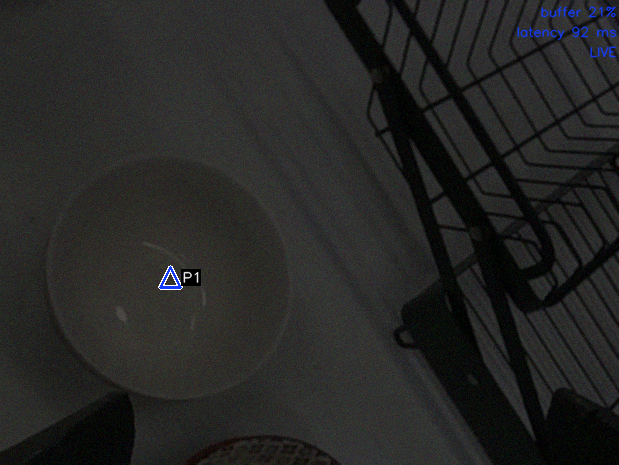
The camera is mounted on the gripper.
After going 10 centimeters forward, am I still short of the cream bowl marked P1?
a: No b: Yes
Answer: b: Yes
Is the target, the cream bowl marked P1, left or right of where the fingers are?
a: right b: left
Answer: b: left
